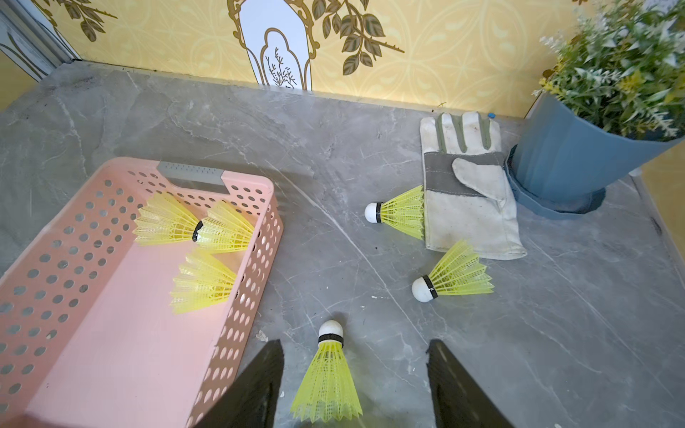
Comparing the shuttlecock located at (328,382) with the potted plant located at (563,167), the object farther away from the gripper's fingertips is the potted plant.
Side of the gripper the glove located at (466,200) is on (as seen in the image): right
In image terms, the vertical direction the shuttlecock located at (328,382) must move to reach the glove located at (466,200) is up.
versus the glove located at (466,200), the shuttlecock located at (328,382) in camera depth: closer
